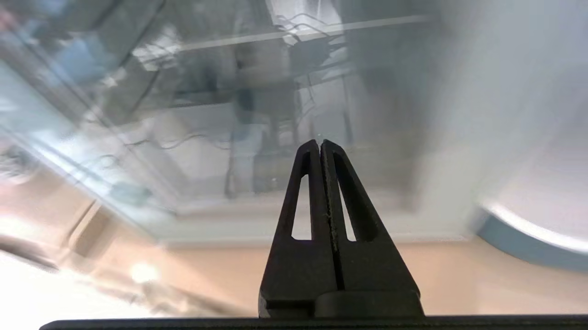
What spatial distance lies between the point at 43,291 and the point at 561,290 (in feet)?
2.013

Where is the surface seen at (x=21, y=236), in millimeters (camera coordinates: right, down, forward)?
(-414, 112, 451)

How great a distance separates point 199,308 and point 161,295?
0.054m

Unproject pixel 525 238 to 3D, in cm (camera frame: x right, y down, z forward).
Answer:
(22.3, 7.3, 28.6)

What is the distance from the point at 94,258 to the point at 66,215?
0.347 ft

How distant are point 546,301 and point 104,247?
0.528 metres

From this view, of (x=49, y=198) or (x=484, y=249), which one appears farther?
(x=49, y=198)

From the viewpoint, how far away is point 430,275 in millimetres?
323

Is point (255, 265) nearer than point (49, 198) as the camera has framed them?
Yes

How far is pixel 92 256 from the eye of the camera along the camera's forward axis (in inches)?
16.13

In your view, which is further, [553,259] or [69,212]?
[69,212]

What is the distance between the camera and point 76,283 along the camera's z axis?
0.394 metres

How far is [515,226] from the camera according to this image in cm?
28.5

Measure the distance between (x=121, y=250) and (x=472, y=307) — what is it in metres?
0.430

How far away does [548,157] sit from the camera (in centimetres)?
36.5

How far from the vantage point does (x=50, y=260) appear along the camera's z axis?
1.261ft

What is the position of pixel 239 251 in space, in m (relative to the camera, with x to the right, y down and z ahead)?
(-0.070, 0.112, 0.375)

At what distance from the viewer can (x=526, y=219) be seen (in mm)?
312

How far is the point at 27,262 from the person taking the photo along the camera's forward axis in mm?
422

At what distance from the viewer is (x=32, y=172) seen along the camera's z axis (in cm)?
53.1

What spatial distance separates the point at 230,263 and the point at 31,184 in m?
0.411
